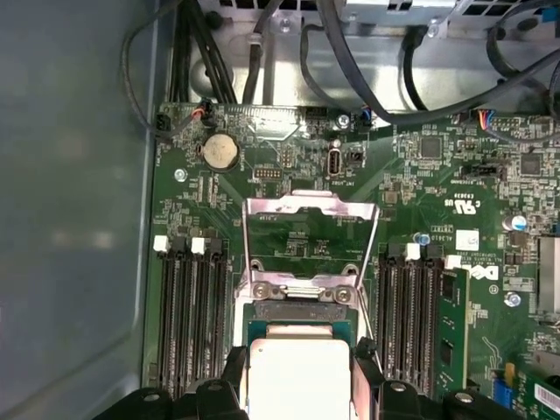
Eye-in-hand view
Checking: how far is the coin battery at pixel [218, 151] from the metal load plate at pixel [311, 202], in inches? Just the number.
3
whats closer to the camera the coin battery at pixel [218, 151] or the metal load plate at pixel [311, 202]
metal load plate
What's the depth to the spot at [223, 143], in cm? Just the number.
20
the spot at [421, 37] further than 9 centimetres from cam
Yes
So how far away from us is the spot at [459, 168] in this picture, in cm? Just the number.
20
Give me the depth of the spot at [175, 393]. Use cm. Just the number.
20
